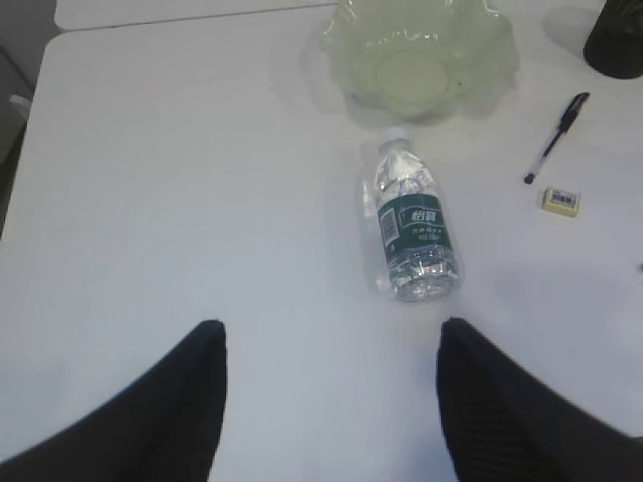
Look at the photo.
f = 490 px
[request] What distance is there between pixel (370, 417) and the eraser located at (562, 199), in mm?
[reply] Around 285 millimeters
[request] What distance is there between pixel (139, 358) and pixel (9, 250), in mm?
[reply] Around 186 millimeters
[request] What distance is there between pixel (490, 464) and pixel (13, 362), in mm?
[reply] Around 473 millimeters
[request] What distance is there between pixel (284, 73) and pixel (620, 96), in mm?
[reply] Around 395 millimeters
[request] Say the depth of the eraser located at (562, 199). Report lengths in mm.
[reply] Around 496 millimeters
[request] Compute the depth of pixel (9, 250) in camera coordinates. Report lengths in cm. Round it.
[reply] Around 50 centimeters
